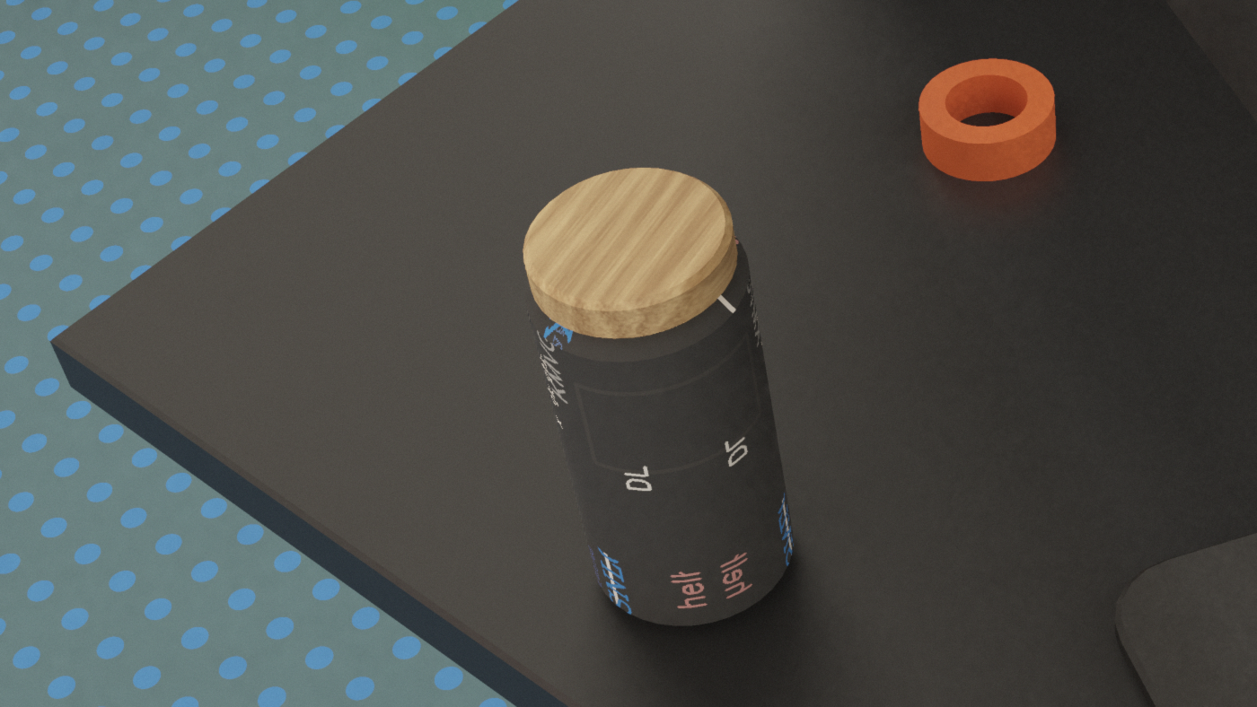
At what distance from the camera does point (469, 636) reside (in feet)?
2.60

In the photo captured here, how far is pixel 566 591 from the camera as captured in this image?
79.7cm

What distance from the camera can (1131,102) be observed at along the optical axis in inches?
36.72

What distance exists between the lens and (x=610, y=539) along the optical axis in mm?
753

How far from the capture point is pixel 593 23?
40.43 inches

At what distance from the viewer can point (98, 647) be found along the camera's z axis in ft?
6.77

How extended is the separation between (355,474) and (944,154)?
0.26 meters

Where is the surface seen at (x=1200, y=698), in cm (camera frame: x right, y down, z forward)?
(17.4, 10.5, 71.4)

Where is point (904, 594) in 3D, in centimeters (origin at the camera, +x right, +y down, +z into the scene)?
(9.1, 7.9, 77.4)

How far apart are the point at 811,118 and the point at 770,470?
0.25 meters

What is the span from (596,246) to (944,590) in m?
0.18

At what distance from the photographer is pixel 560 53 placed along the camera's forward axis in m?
1.01

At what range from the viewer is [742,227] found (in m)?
0.92

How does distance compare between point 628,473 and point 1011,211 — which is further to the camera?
point 1011,211

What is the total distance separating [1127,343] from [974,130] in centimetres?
11.5

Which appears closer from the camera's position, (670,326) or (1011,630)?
(670,326)

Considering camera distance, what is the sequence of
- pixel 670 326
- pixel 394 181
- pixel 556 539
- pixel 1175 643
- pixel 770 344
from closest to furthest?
1. pixel 670 326
2. pixel 1175 643
3. pixel 556 539
4. pixel 770 344
5. pixel 394 181
